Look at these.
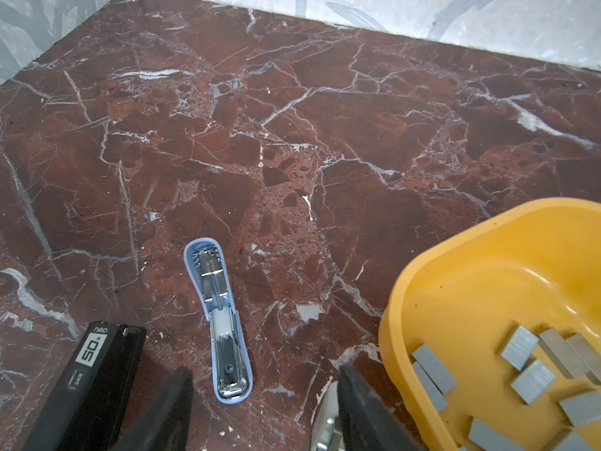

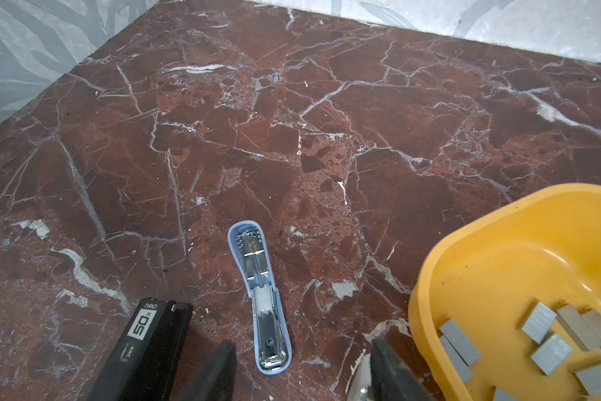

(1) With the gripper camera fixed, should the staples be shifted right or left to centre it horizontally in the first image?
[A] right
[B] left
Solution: B
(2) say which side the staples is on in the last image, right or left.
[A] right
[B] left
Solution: A
